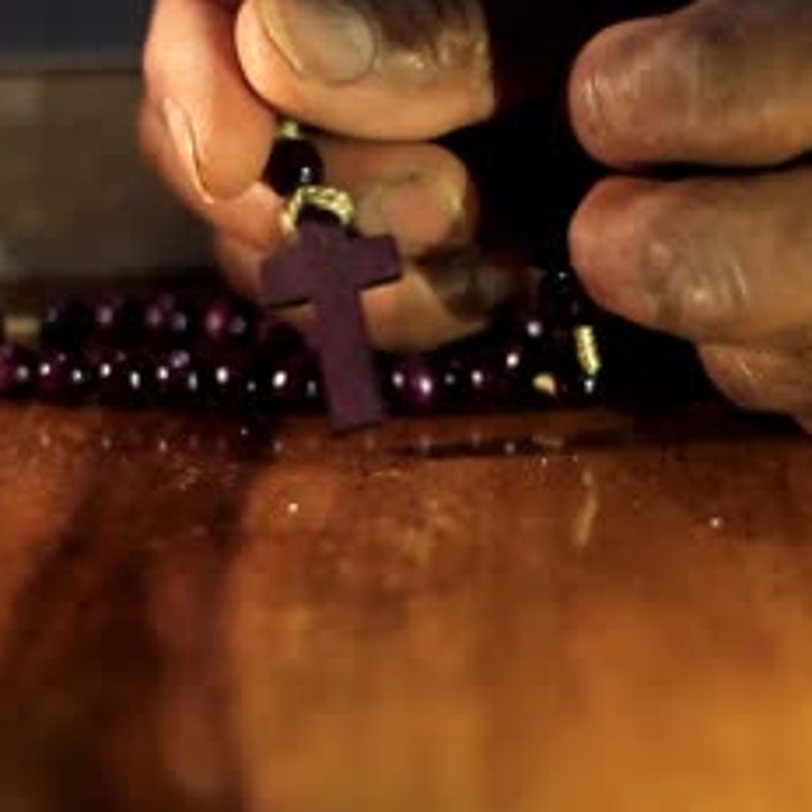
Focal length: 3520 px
### What is the longest measurement of the cross pendant located at (337,309)?
26mm

### Can I get the width of the cross pendant located at (337,309)?
16mm

### i need the depth for the rosary located at (274,348)
449mm

